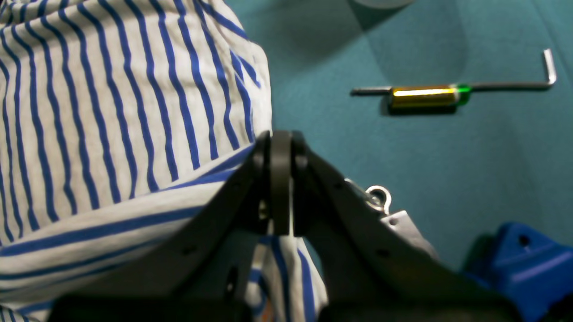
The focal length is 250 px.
(1) I'd like the distance from the camera to point (516, 262). No need to be exact.
Solution: 129 millimeters
(2) From this vantage point, how far off is point (124, 53)? No need to be exact.
Solution: 198 millimeters
(3) What's the distance to the T-shirt @ (112, 133) from the camera position? No need to be exact.
Solution: 190 millimeters
(4) What's the depth to point (125, 48)? No need to be exact.
Solution: 199 millimeters
(5) What distance is point (551, 291) from the camera at? No need to be exact.
Solution: 120 millimeters
(6) Distance of point (135, 168) from the lens? No need to be exact.
Solution: 182 millimeters
